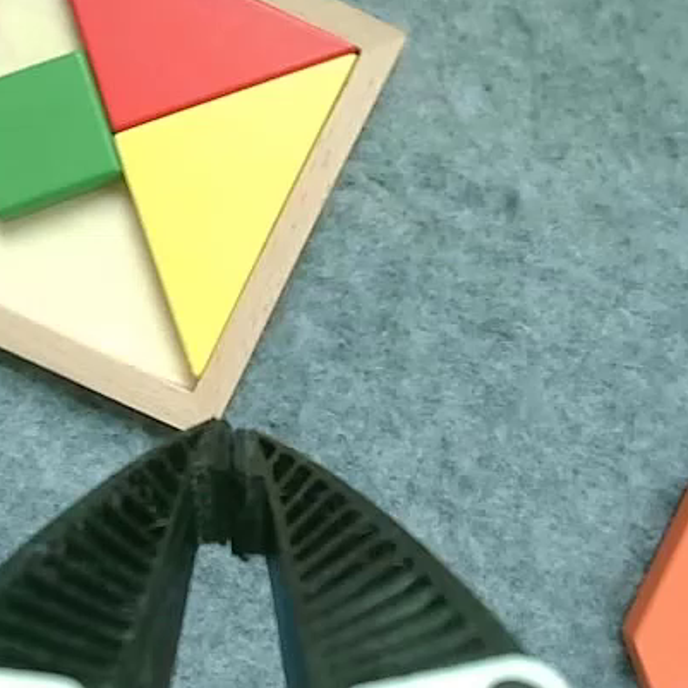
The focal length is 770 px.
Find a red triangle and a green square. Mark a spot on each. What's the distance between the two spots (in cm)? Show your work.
Red triangle: pixel (175, 40), depth ~ 20.6 cm
Green square: pixel (35, 120), depth ~ 20.2 cm
Offset across the image ~ 4.2 cm
Depth offset = 20.6 - 20.2 = 0.4 cm
Straight-line distance = sqrt(offset across the image**2 + depth offset**2) = sqrt(4.2**2 + 0.4**2) = 4.2 cm
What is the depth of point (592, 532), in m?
0.211
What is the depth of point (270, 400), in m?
0.211
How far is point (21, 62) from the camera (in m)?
0.213
